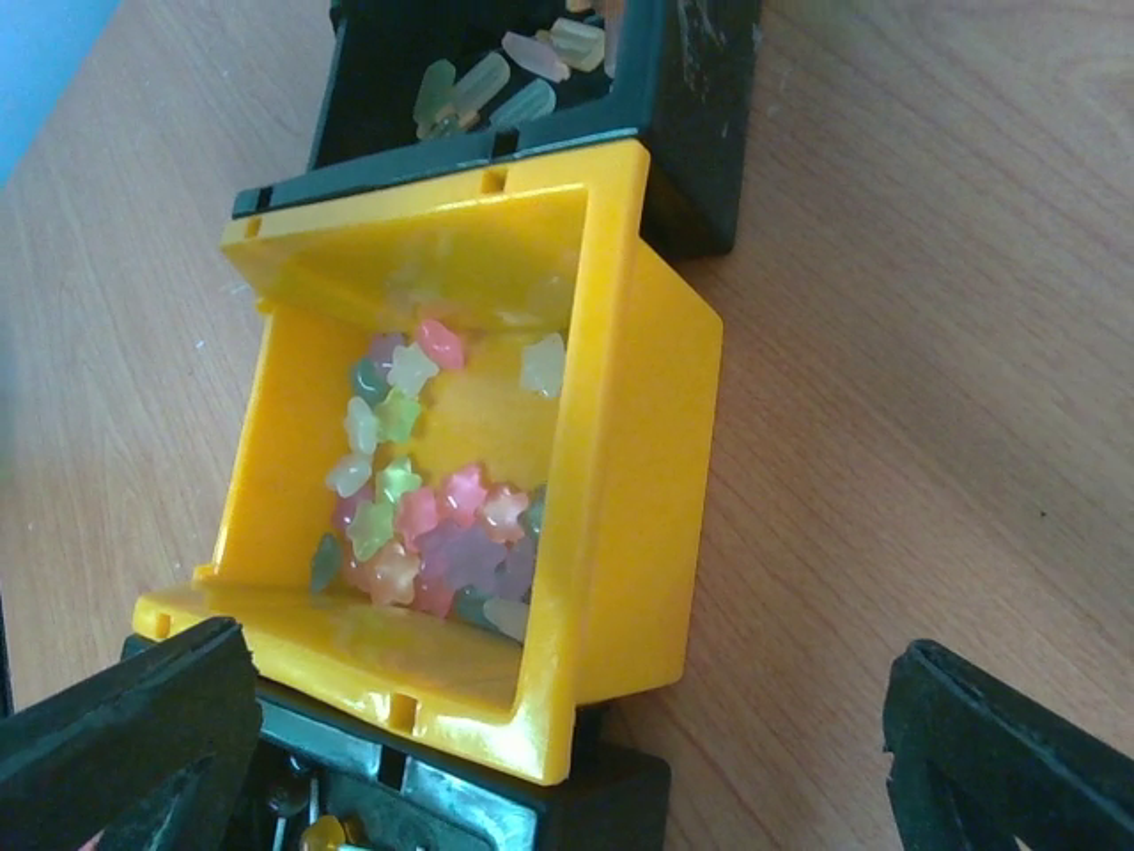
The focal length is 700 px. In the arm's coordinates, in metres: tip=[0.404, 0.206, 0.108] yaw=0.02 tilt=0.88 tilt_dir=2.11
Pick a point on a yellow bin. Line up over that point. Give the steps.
Yellow bin: at (518, 252)
Spot straight below the gripper: (776, 652)
Error right in the picture ~ -0.040 m
Error up in the picture ~ 0.096 m
Picture right, in the arm's axes = (cos(yaw), sin(yaw)) = (cos(0.02), sin(0.02)) = (1.000, 0.020)
Picture up, in the arm's axes = (-sin(yaw), cos(yaw)) = (-0.020, 1.000)
Move = error right * picture right + error up * picture up = -0.040 * (1.000, 0.020) + 0.096 * (-0.020, 1.000) = (-0.042, 0.095) m
Goal = tip + move = (0.404, 0.206) + (-0.042, 0.095) = (0.362, 0.301) m
Length of the move = sqrt((-0.042)**2 + 0.095**2) = 0.104 m
Lined up before moving (within 0.02 m)? 0.104 >= 0.02, so no
